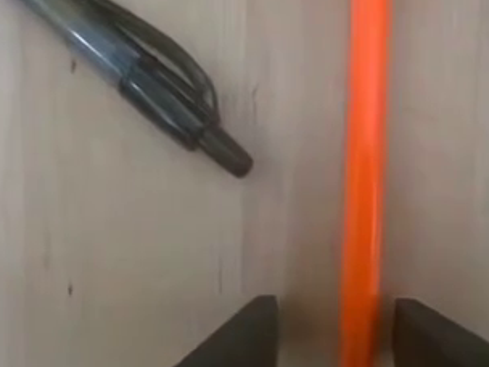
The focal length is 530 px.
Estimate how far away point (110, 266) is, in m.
0.088
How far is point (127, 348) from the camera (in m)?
0.089
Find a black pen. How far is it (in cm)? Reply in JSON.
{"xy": [119, 65], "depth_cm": 8.2}
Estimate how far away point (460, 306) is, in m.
0.092
